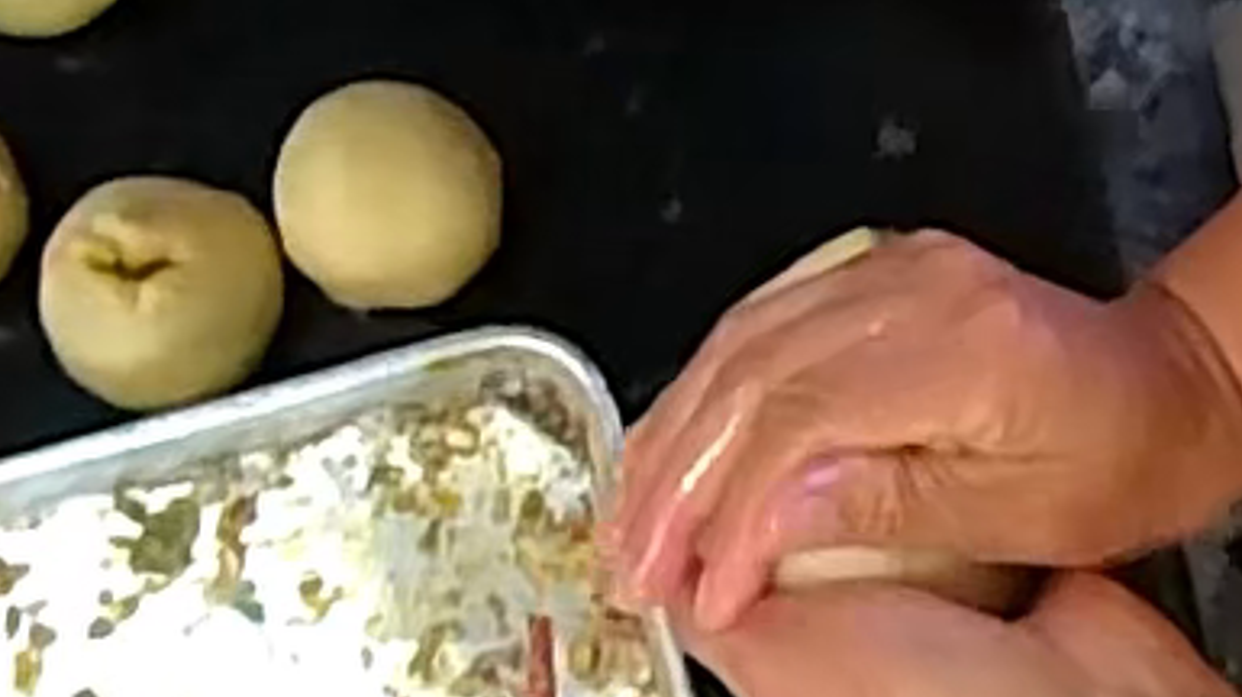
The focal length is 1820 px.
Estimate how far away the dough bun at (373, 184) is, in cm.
59.2
